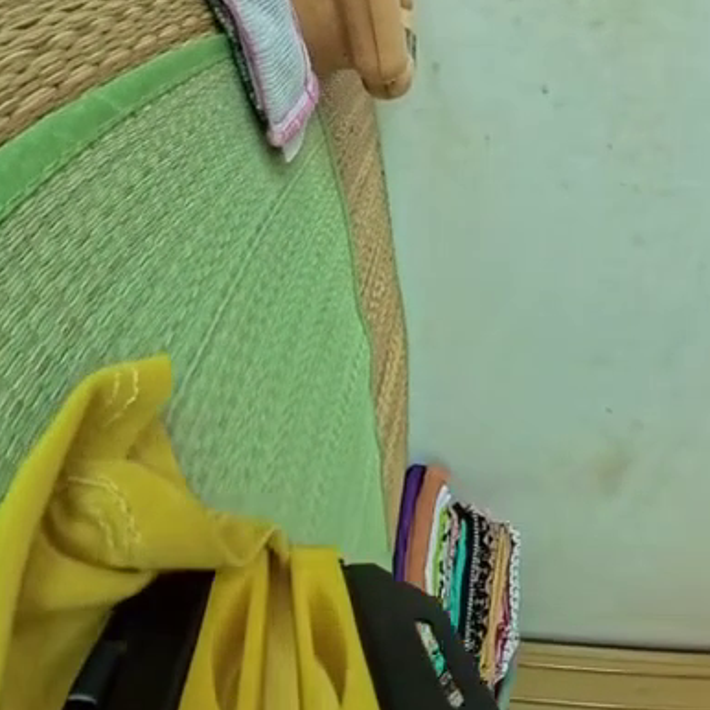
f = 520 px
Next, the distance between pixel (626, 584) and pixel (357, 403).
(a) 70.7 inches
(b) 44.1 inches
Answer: a
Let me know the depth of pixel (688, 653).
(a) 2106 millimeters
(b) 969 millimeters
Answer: a
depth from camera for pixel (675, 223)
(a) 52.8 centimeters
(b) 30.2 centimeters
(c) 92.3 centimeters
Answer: c
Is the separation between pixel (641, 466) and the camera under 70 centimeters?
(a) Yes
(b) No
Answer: b
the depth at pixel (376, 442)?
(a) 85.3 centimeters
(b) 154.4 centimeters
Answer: a
